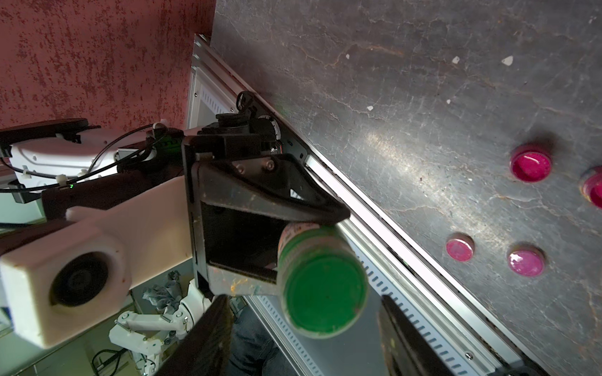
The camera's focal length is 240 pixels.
I want the one farther from the camera, the surface at (436, 76) or the surface at (373, 257). -> surface at (373, 257)
Can you tell me which is farther away, the lid @ (459, 249) or the surface at (93, 305)? -> lid @ (459, 249)
Looking from the camera, how much further away is the surface at (109, 161) than the surface at (271, 200)? (in cm) No need to be exact. -> 17
